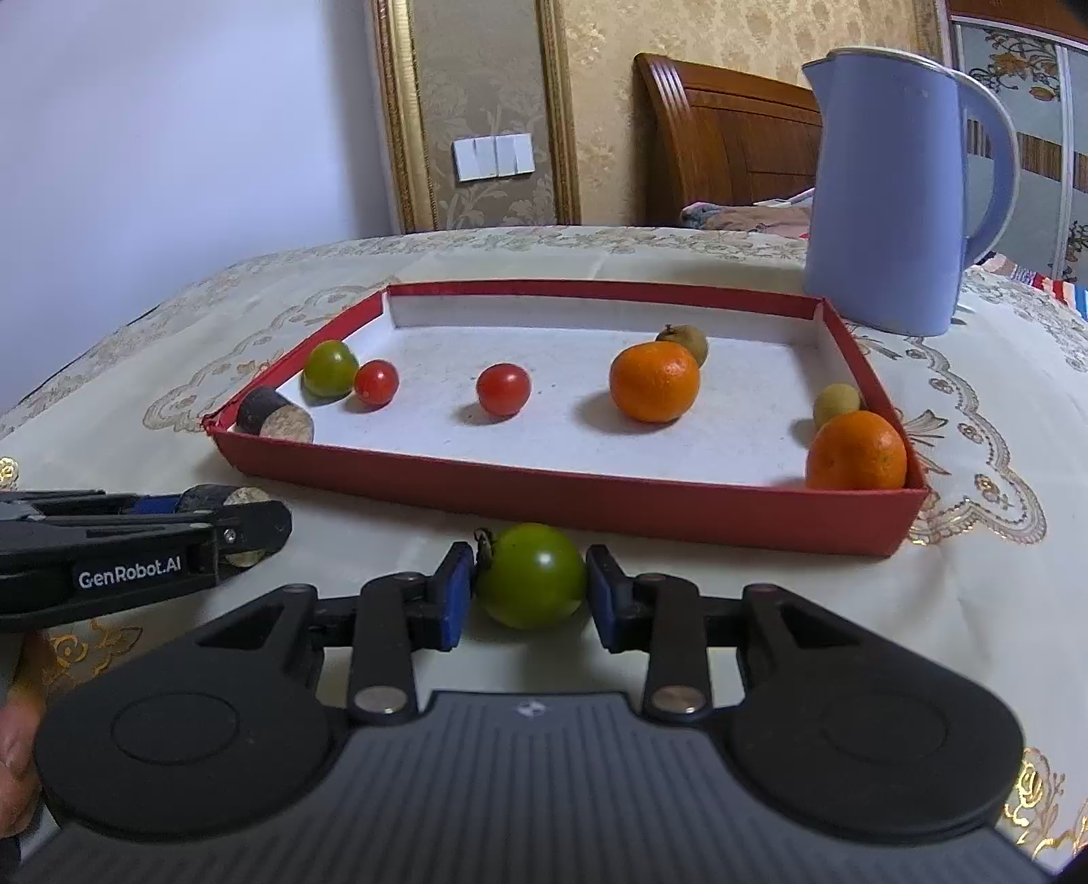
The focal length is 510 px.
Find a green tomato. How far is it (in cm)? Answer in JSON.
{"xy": [530, 584], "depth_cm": 12.6}
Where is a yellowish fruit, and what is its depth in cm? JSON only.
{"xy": [836, 400], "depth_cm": 20.9}
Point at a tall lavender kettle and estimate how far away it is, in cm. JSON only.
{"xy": [889, 243], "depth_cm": 30.2}
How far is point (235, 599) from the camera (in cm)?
17.0
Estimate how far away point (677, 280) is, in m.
0.432
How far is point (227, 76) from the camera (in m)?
0.691
